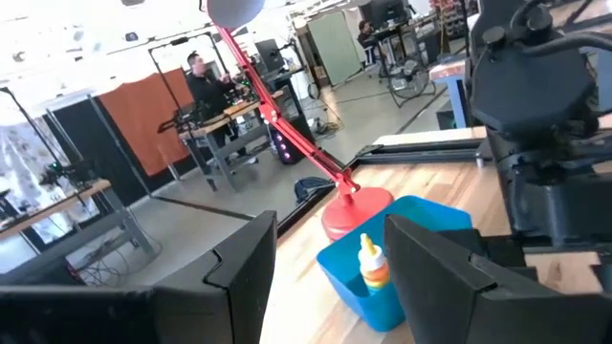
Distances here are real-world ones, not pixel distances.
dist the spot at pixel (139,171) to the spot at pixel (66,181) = 1.45 m
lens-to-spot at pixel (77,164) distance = 2.84 m
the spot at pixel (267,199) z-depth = 3.18 m
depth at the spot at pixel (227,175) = 3.75 m
